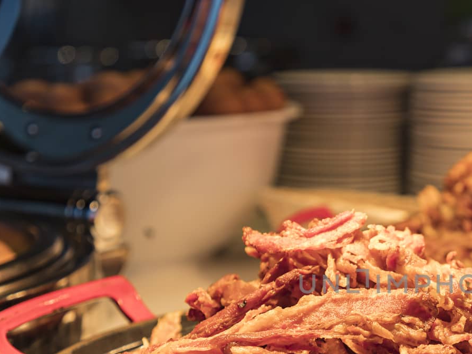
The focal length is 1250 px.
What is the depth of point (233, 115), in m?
1.13
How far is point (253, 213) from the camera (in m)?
1.22
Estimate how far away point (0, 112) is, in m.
0.91
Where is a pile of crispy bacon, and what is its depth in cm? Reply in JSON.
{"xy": [349, 340], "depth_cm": 62.6}
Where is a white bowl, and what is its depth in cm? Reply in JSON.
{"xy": [198, 181], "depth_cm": 112.8}
